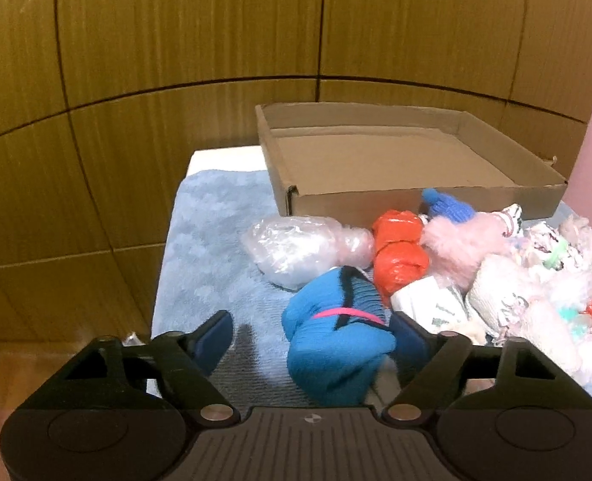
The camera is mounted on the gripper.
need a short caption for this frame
A black two-fingered gripper reaches toward bundled fabric items on a cloth-covered table with a cardboard box behind them.

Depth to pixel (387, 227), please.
198 mm.

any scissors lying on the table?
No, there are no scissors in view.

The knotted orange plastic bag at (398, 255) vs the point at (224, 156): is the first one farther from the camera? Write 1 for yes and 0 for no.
0

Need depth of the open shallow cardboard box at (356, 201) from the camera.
209 mm.

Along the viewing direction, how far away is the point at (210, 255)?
226 mm.

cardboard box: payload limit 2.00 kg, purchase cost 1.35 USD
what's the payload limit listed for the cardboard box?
The cardboard box's payload limit is listed as 2.00 kg.

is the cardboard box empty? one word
Yes

